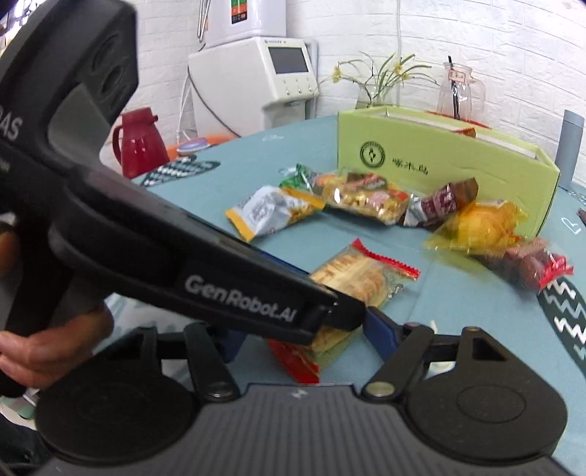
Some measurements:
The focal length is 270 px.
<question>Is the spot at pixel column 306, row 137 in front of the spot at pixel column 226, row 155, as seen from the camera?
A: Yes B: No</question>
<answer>B</answer>
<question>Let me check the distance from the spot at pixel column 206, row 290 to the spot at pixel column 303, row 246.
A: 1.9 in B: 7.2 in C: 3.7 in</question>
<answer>B</answer>
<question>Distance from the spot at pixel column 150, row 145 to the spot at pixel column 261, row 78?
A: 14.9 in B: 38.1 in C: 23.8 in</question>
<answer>A</answer>
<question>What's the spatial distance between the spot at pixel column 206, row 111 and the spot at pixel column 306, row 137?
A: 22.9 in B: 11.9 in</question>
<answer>A</answer>
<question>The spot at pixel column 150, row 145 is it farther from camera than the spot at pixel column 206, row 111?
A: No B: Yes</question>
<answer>A</answer>
